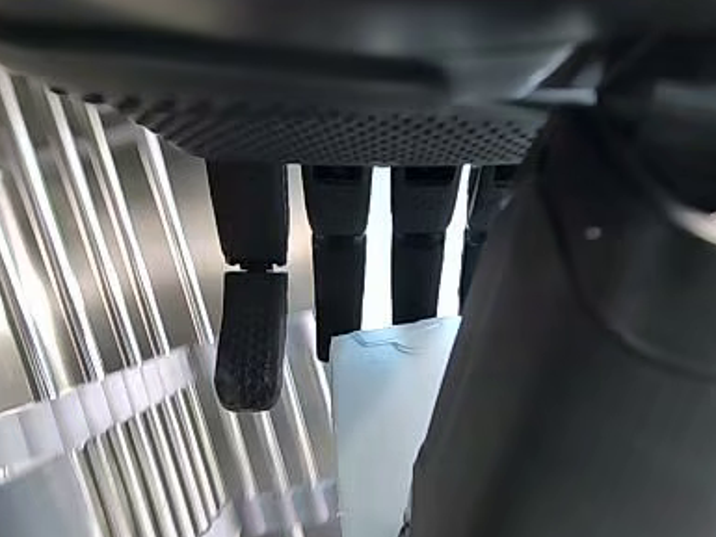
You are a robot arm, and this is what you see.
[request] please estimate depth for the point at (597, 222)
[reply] 1.8 inches
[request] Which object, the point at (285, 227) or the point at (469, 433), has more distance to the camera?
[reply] The point at (285, 227)
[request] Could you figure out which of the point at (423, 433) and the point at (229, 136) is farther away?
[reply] The point at (423, 433)
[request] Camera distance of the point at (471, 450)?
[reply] 2.4 inches
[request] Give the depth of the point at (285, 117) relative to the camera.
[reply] 3.0 inches
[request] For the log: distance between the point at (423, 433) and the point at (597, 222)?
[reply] 3.3 inches
